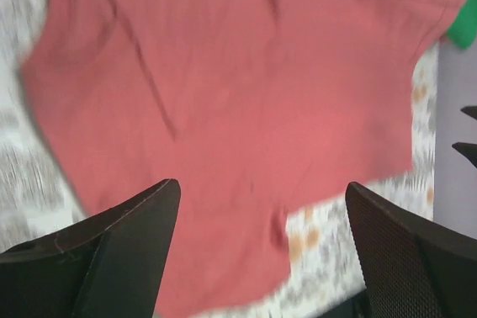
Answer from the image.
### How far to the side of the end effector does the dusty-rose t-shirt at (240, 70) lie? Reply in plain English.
For the dusty-rose t-shirt at (240, 70): 0.025 m left.

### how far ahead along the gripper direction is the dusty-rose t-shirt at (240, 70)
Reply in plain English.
Estimated 0.217 m.

